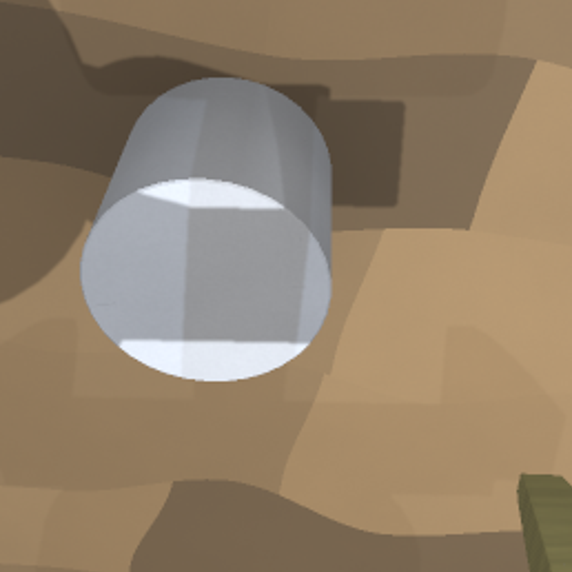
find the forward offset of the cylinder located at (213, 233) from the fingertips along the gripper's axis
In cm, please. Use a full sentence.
The remaining forward travel before the fingers are even with the cylinder located at (213, 233) is 3.9 cm.

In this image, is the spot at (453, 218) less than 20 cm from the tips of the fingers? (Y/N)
Y

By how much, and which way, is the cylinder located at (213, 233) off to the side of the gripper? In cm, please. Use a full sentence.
The side offset from the fingertips to the cylinder located at (213, 233) works out to 0.8 cm left.

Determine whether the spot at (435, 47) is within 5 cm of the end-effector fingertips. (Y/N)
N

